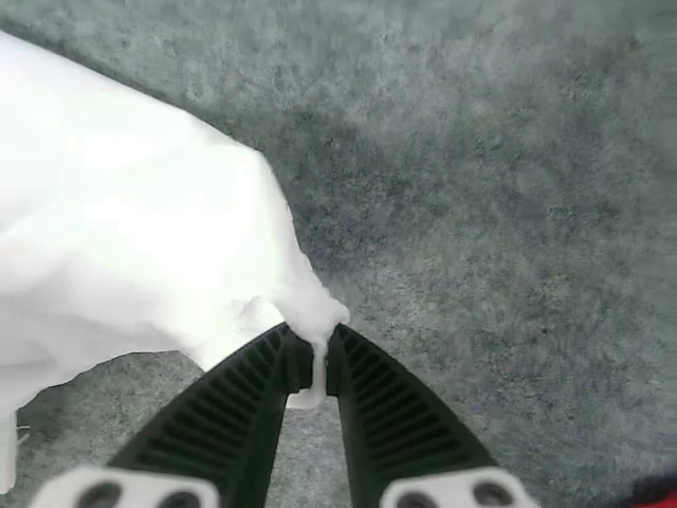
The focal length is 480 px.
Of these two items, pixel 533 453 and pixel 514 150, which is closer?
pixel 514 150

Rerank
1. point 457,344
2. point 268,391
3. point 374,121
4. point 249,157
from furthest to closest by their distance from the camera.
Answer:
point 457,344
point 374,121
point 249,157
point 268,391

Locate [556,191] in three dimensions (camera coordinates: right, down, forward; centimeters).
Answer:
(8.0, -2.4, 18.3)

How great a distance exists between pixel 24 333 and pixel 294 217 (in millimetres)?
102

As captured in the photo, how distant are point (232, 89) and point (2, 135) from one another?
74 millimetres

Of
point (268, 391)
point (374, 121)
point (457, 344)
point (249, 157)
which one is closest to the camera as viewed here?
point (268, 391)

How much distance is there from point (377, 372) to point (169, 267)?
0.089 m

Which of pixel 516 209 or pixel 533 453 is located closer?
pixel 516 209

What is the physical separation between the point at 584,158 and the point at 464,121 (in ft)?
0.157

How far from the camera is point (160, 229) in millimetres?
160

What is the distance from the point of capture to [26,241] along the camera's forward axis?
158mm

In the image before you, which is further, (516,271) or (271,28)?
(516,271)

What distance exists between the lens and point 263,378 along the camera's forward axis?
0.347 ft

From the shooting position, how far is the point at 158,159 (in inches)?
6.17

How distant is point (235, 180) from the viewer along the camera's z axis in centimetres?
15.4

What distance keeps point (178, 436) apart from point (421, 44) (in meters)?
0.146

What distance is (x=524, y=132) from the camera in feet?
0.583

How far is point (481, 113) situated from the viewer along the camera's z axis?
6.92 inches

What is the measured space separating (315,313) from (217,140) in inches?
2.60

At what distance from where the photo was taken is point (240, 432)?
90 mm

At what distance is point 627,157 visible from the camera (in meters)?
0.181

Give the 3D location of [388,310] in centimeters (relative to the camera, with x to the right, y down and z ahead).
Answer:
(1.6, 2.3, 19.5)

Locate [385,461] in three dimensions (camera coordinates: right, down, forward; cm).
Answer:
(0.6, 3.6, 8.3)
